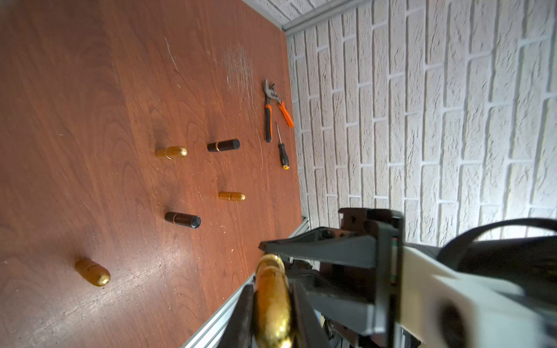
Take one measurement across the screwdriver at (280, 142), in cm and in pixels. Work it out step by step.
True span ≈ 15.9 cm
Edge pixels: (276, 122), (286, 169)
Apparent span = √((286 - 276)² + (169 - 122)²) = 48 px
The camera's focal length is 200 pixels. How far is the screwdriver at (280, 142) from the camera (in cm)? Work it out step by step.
Depth = focal length · true span / apparent span = 200 · 15.9 / 48 = 66.2 cm
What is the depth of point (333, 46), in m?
0.694
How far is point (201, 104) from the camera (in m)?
0.419
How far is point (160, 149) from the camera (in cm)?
34.1
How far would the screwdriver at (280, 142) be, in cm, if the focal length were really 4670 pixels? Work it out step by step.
Depth = focal length · true span / apparent span = 4670 · 15.9 / 48 = 1546.9 cm
